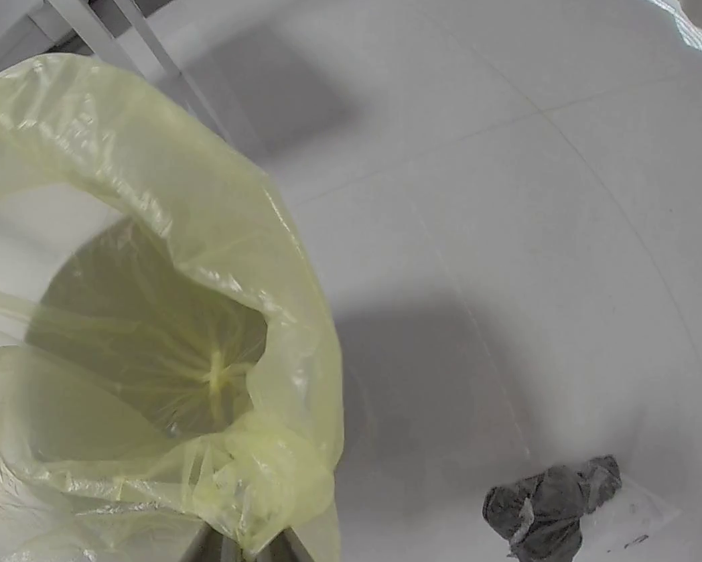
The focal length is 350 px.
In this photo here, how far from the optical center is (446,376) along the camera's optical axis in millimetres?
376

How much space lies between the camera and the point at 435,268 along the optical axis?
42.4 centimetres

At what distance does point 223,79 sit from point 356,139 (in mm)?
346

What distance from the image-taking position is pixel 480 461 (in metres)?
0.338

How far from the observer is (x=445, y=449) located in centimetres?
34.5

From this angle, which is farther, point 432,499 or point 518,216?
point 518,216

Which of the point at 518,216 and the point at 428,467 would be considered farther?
the point at 518,216

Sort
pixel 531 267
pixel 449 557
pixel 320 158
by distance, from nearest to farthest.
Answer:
pixel 449 557 < pixel 531 267 < pixel 320 158

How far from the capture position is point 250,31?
2.284 feet

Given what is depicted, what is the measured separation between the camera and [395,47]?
0.597 metres

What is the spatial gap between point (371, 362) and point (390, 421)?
0.224 ft

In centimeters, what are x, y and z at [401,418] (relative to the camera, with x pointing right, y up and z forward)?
(5.9, -14.3, 36.2)

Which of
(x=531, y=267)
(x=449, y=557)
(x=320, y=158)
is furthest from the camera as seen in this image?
(x=320, y=158)

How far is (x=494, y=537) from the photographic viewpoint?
0.305 metres

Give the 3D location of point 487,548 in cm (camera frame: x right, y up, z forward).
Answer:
(16.0, -26.1, 30.0)

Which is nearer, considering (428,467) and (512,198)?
(428,467)

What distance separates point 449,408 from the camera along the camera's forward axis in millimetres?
362

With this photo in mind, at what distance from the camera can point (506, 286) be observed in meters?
0.408

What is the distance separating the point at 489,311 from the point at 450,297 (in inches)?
1.82

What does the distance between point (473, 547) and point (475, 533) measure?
0.015 m

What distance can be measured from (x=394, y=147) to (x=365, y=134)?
0.165 ft

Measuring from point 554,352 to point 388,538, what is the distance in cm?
26.5

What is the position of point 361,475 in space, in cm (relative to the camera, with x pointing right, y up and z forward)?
(2.0, -20.3, 34.1)
